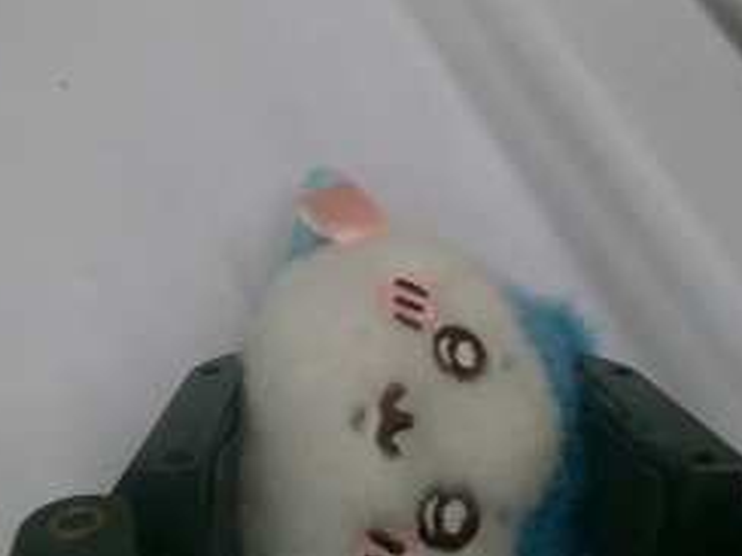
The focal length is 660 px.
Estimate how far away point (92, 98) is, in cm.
13.6
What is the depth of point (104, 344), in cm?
11.9
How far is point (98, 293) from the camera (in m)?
0.123
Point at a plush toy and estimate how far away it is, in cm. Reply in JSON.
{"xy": [412, 469], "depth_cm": 6.6}
